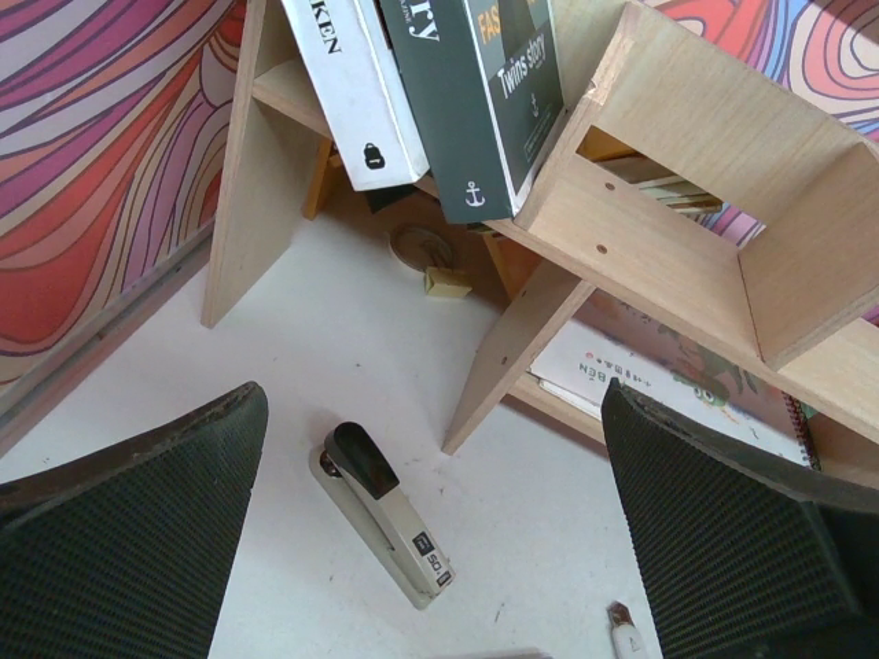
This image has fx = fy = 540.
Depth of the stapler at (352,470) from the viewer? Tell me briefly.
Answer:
The z-distance from the camera to the stapler at (352,470) is 410 millimetres.
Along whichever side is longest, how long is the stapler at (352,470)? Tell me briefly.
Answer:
Lengthwise, the stapler at (352,470) comes in at around 143 millimetres.
